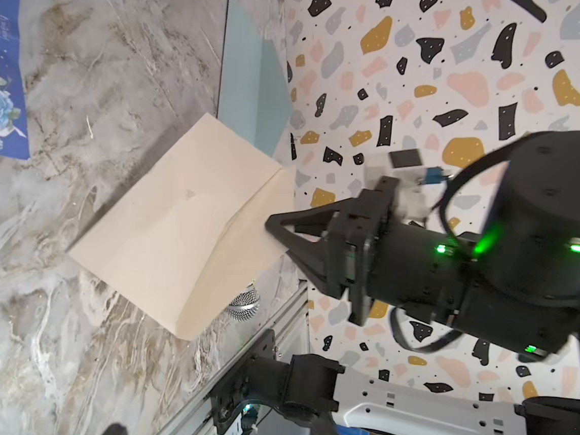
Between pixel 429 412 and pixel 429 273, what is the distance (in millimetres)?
259

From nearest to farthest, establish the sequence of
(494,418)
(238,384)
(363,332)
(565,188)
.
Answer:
(565,188) → (494,418) → (238,384) → (363,332)

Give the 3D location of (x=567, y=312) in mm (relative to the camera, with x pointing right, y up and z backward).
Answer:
(141, -48, -209)

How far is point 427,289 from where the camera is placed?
24.2 cm

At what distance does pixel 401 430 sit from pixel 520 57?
22.28 inches

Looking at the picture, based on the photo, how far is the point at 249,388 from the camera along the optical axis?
0.504m

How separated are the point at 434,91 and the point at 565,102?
0.588 feet

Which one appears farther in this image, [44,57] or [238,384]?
[238,384]

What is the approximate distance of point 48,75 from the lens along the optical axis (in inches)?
9.46

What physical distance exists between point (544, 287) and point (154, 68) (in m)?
0.356

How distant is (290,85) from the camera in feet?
2.459

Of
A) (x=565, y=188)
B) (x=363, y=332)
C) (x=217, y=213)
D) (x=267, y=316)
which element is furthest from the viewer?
(x=363, y=332)

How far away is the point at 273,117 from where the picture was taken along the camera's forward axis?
0.583 metres

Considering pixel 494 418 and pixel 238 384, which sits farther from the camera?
pixel 238 384

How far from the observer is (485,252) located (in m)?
0.206

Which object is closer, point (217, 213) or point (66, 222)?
point (66, 222)

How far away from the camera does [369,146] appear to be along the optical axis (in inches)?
28.64

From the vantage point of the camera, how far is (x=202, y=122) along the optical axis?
36.3cm

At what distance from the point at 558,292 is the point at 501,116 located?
21.93 inches

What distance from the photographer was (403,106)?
701mm

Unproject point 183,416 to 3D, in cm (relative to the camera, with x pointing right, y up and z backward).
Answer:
(-13.1, -23.0, -38.6)

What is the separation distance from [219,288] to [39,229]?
0.148 metres

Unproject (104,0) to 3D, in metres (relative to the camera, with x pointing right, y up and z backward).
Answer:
(-0.166, 0.180, -0.291)
